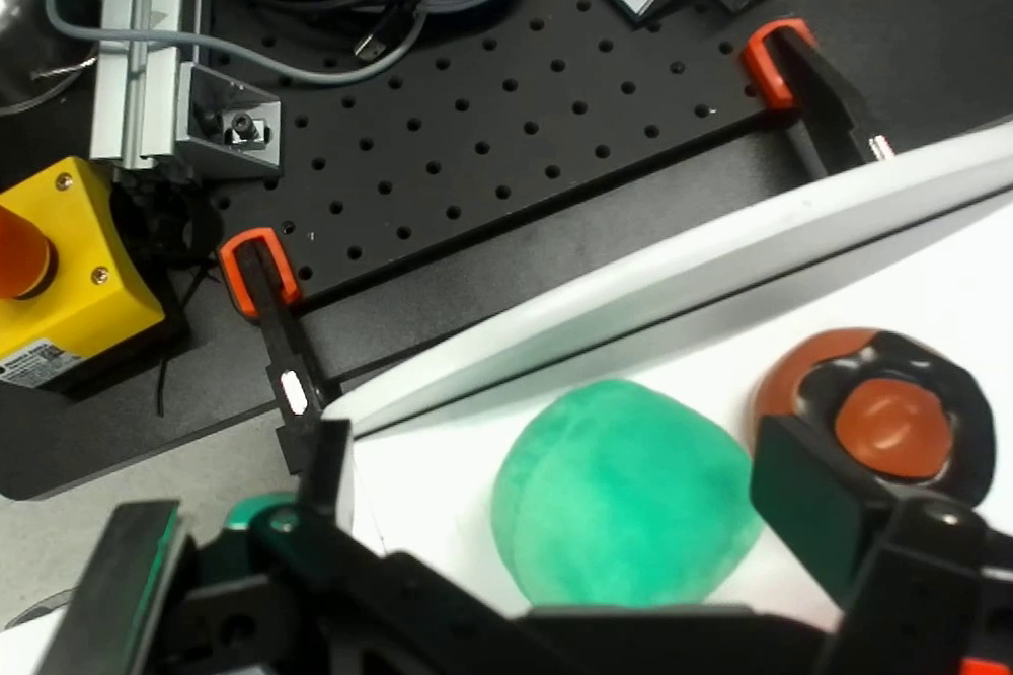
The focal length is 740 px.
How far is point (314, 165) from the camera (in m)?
0.369
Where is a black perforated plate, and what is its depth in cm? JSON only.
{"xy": [538, 104], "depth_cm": 36.2}
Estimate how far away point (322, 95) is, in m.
0.374
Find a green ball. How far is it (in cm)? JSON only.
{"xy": [623, 515], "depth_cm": 17.2}
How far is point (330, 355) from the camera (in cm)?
35.9
